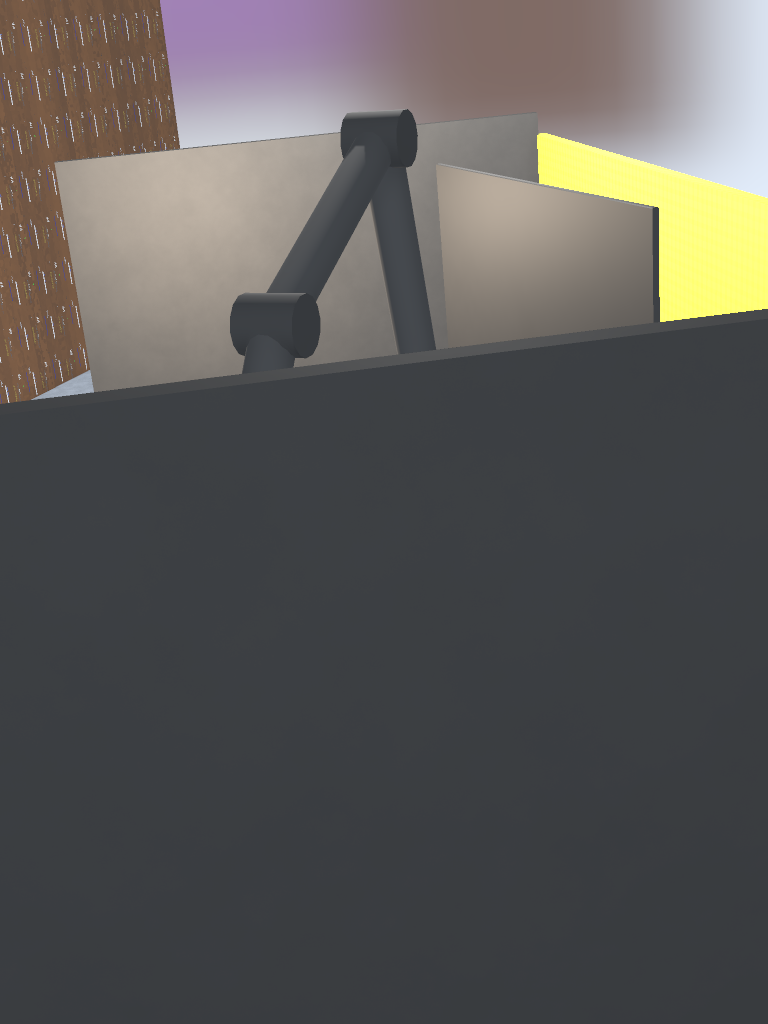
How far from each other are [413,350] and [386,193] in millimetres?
192

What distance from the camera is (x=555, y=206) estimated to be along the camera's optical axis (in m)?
1.54

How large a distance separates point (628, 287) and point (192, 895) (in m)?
0.91

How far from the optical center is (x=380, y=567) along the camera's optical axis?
674mm

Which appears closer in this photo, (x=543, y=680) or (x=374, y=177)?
(x=543, y=680)

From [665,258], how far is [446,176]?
0.33 m

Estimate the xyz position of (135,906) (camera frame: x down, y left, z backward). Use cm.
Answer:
(21.8, 13.8, -72.2)

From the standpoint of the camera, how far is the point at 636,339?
65.3 centimetres

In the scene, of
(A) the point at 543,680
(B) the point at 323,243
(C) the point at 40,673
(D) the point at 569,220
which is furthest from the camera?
(D) the point at 569,220

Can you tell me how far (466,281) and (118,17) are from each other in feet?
14.35

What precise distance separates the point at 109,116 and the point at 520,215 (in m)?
4.39

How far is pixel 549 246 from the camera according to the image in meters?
1.58

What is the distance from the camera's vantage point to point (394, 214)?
1.43m

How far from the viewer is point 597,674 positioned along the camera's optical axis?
718mm

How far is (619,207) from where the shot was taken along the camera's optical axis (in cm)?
140.7

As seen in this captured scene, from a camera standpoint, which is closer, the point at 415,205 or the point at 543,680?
the point at 543,680

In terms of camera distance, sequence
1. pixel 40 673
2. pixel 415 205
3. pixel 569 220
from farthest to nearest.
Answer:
pixel 415 205, pixel 569 220, pixel 40 673

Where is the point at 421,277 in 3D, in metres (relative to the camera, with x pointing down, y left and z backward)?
(-0.267, -0.043, -1.487)

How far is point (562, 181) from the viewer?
2195 millimetres

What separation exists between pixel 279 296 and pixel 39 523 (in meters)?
0.62

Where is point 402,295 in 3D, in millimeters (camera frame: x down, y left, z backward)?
(-247, -21, -1486)

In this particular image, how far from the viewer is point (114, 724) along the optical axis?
2.235ft

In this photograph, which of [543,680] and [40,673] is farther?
[543,680]
